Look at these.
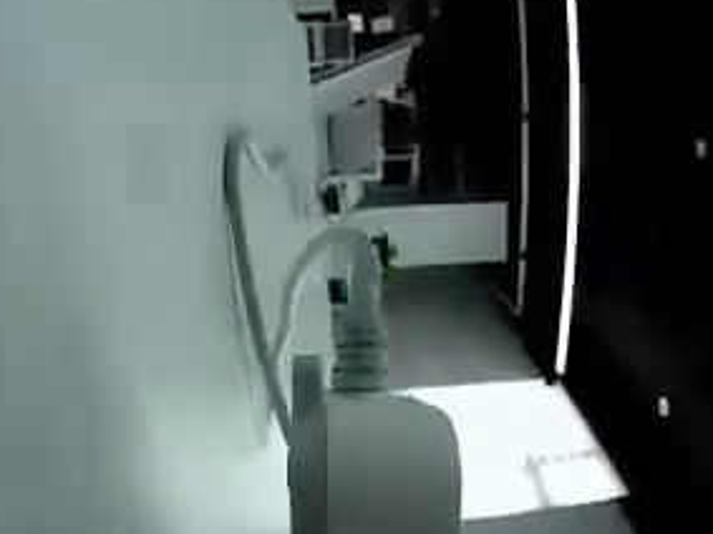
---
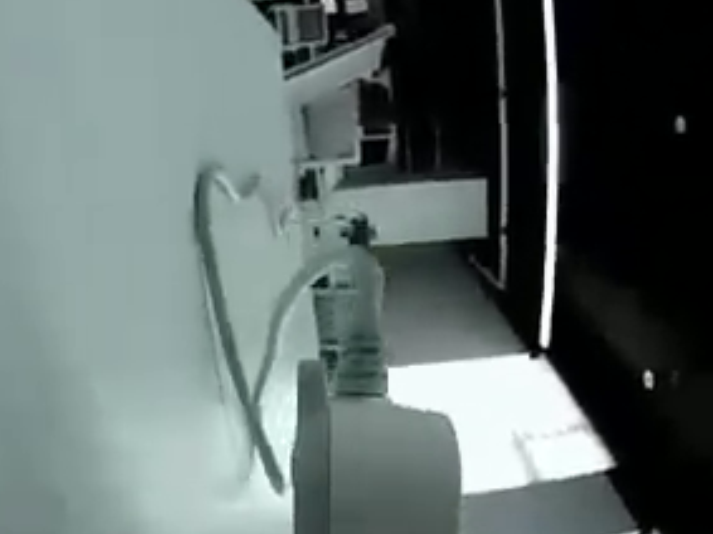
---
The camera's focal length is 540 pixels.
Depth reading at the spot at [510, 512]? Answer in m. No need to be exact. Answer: ~3.1 meters
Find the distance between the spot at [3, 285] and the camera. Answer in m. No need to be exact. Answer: ~0.1 meters
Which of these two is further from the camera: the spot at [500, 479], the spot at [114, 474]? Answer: The spot at [500, 479]
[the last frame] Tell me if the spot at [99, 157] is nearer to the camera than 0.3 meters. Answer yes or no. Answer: Yes
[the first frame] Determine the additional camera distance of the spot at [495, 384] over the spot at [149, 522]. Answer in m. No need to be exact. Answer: ~4.8 meters
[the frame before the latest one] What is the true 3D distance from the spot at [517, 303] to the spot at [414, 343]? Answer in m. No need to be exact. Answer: ~1.4 meters
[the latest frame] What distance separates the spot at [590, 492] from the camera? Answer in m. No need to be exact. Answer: ~3.2 meters
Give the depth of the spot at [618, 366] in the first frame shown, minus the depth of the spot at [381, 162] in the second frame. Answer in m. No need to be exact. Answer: -2.8 meters
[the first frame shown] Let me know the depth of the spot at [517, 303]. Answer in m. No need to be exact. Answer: ~6.1 meters
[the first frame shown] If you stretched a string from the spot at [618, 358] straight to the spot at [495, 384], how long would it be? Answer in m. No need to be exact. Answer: ~1.5 meters
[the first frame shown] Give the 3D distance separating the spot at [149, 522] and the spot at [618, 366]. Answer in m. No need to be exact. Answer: ~4.2 meters
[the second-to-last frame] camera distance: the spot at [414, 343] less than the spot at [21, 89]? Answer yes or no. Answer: No
